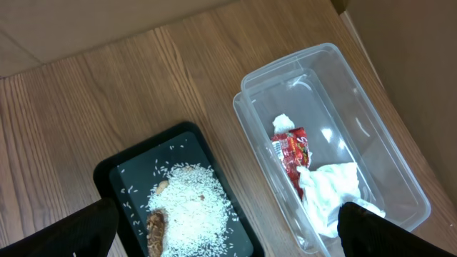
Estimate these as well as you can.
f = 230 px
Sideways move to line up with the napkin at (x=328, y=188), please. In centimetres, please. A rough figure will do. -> 17 centimetres right
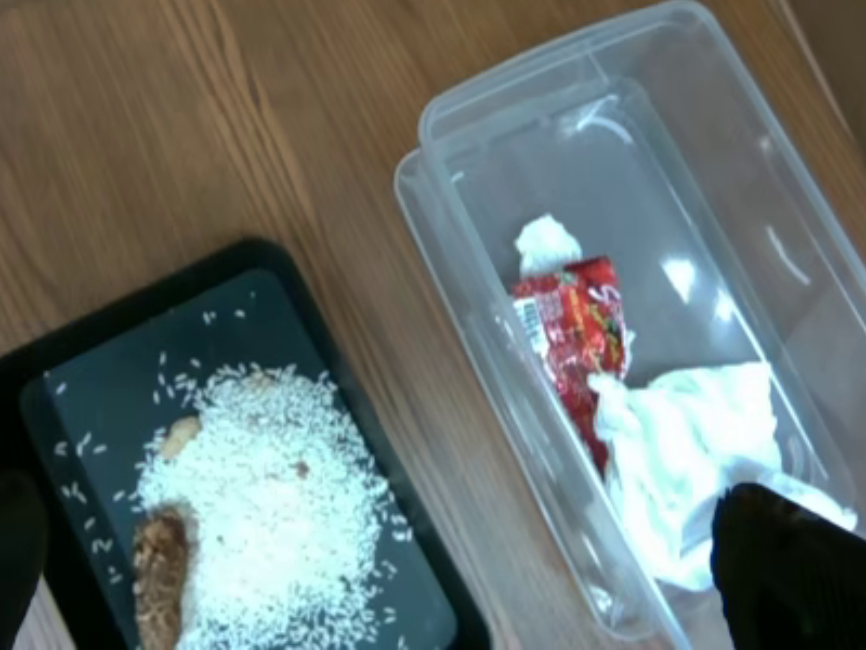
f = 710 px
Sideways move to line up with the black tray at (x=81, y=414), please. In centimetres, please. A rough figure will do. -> 17 centimetres left
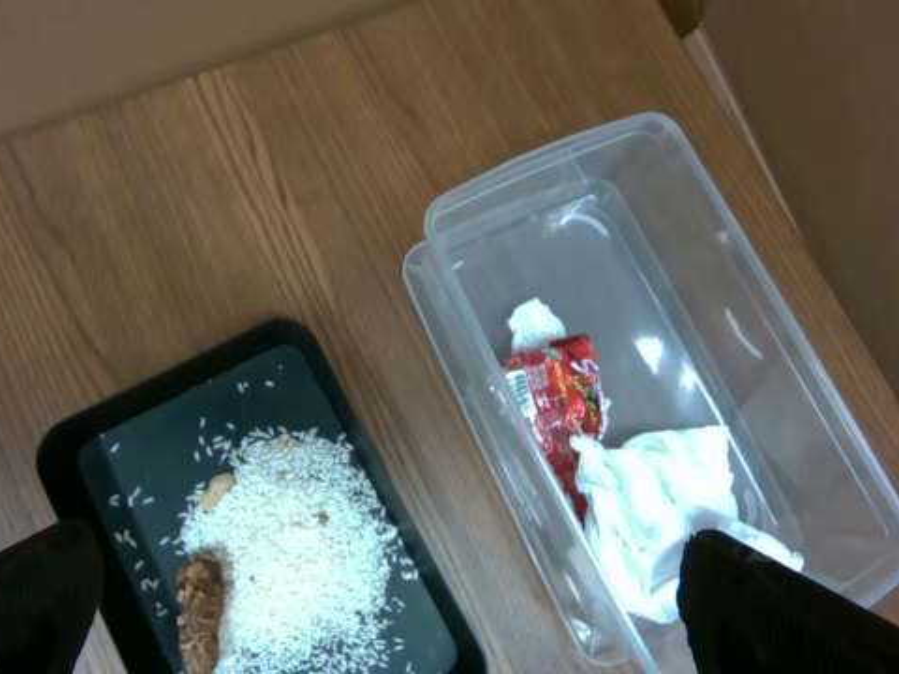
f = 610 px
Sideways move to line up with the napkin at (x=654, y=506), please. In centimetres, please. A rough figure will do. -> 17 centimetres right
